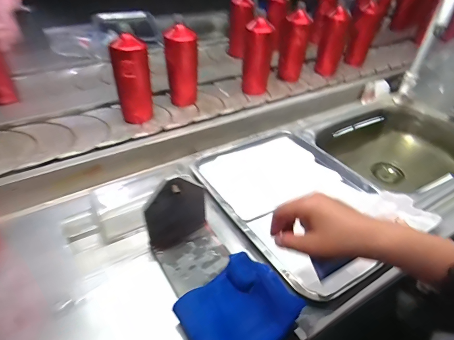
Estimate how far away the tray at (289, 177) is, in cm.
58.4
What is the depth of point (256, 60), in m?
0.78
